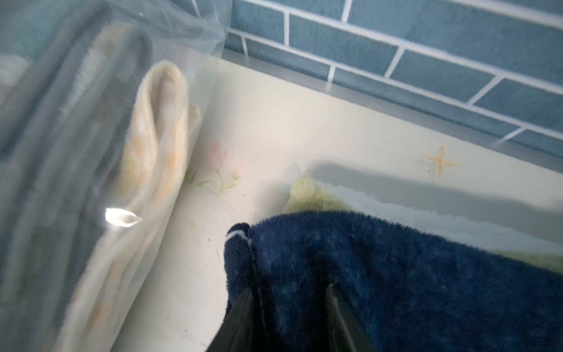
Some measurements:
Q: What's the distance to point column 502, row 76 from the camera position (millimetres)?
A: I'd say 175mm.
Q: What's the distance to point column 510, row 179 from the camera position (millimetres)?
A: I'd say 207mm.
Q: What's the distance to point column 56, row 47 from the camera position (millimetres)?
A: I'd say 131mm.
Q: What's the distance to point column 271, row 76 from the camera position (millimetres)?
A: I'd say 245mm.
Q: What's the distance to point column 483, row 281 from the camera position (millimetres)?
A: I'd say 113mm.
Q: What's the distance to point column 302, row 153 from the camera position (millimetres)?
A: I'd say 211mm.
